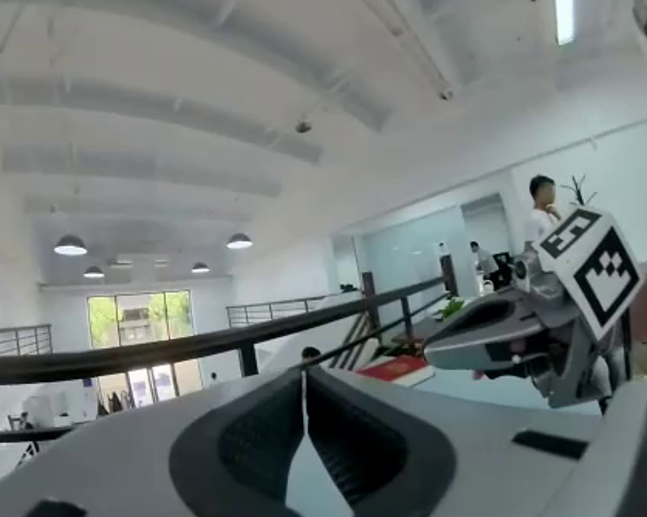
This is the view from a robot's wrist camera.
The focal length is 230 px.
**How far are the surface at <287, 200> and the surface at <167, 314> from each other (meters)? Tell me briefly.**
roughly 4.16 m

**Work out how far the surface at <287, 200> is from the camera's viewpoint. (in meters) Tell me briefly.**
Depth: 5.41 m.

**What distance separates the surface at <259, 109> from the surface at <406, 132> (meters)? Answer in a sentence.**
I'd say 2.43 m.

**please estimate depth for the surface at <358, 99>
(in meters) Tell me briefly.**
Roughly 3.24 m from the viewpoint.

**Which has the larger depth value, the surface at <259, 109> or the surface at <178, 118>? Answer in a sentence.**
It would be the surface at <259, 109>.

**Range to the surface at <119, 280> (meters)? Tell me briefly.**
4.63 m or so.

